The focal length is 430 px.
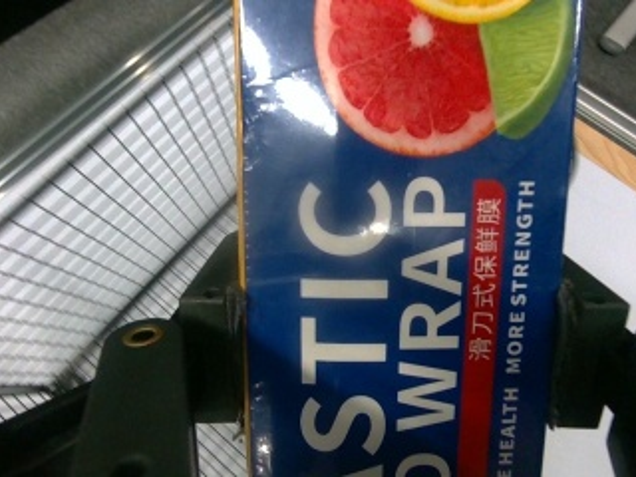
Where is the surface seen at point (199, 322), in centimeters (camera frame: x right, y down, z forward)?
(-1.7, 1.2, 6.3)

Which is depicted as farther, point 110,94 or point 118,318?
point 118,318

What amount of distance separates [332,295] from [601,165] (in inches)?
16.73

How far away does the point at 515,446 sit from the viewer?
6.9 cm

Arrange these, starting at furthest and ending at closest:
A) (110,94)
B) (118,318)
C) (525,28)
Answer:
1. (118,318)
2. (110,94)
3. (525,28)

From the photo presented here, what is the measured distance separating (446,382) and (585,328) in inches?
0.86

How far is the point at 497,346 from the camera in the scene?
6.4 centimetres

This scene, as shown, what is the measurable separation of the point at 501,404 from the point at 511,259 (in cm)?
2.5

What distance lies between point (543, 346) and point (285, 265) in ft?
0.135

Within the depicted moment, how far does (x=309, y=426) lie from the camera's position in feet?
0.224

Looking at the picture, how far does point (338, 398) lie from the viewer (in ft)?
0.221

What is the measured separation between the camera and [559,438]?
12.28 inches

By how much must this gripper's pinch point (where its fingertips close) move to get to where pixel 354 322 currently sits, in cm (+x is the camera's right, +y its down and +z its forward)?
(-0.8, 0.6, -4.8)

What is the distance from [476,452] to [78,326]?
1.071 ft

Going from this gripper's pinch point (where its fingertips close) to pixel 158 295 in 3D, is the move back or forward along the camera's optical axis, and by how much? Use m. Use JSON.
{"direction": "forward", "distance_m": 0.239}

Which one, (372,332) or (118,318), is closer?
(372,332)

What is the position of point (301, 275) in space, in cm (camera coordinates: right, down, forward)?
(-0.2, 0.5, 6.3)

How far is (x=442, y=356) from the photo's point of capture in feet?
0.215

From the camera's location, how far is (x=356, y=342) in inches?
2.56

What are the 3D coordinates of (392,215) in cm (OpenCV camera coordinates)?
(1.0, -0.3, 6.0)

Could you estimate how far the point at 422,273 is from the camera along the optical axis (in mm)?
61

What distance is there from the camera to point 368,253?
61mm

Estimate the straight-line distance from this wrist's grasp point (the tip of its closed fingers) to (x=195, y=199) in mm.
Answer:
254

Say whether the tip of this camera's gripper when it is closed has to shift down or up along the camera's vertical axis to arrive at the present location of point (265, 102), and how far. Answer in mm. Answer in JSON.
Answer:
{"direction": "up", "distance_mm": 25}

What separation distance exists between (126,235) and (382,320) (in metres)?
0.278

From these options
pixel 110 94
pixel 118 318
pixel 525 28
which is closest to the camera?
pixel 525 28

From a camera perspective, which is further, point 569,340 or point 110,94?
point 110,94
